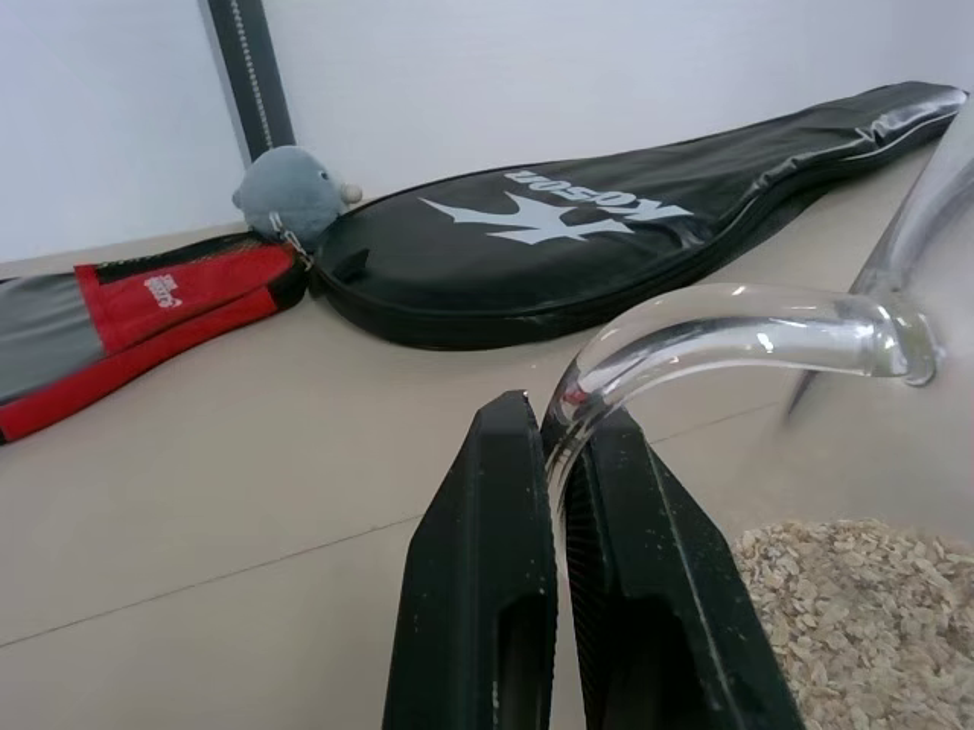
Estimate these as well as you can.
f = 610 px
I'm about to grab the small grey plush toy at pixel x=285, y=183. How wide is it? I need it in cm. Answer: Approximately 6.8 cm.
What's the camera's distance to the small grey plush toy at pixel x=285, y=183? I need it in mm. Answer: 400 mm or so.
